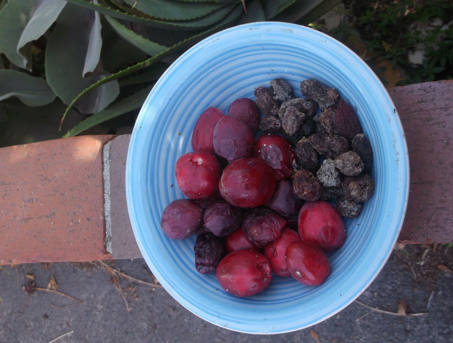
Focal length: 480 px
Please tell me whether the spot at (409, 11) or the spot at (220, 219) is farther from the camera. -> Looks like the spot at (409, 11).
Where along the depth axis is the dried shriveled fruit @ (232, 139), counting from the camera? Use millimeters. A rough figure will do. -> That's 290 millimeters.
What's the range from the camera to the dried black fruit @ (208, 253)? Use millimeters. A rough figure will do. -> The dried black fruit @ (208, 253) sits about 288 millimeters away.
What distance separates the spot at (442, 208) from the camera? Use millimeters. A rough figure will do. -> Looks like 308 millimeters.
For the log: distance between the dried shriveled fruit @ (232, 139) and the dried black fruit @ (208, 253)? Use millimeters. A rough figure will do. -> Estimated: 70 millimeters.
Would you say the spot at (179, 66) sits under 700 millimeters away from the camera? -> Yep
